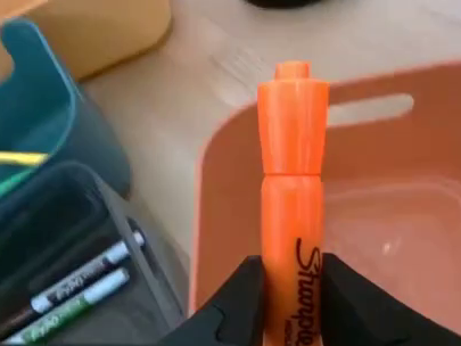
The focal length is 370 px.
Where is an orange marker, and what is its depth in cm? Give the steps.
Location: (290, 187)
Opposite edges: (261, 235), (322, 235)
Span in pixels = 322 - 261 = 61 px
Actual span ~ 1.6 cm
Depth = focal length * actual span / span in pixels = 370 * 1.6 / 61 = 9.7 cm
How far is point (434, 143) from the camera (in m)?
0.19
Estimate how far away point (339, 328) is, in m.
0.08
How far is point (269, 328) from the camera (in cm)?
9.1
